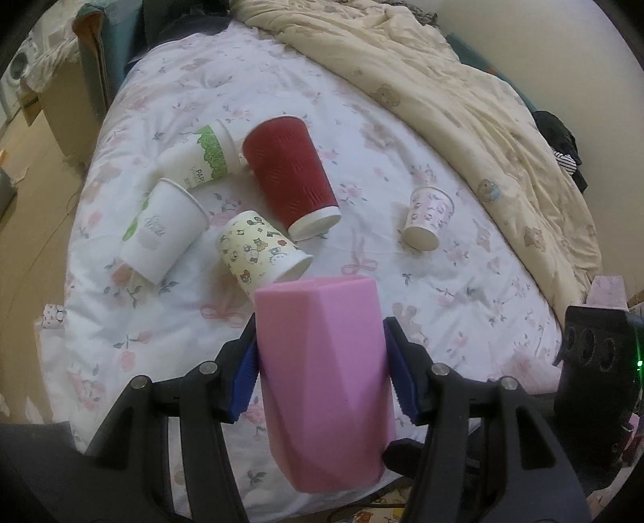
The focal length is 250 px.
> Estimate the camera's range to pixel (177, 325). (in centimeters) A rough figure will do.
20 cm
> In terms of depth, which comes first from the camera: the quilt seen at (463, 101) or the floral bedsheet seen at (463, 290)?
The floral bedsheet
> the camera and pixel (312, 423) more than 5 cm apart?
Yes
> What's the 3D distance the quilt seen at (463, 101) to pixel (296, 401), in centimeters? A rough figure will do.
82 cm
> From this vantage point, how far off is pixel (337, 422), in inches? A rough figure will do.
3 in
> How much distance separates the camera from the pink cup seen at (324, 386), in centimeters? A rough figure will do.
7 cm
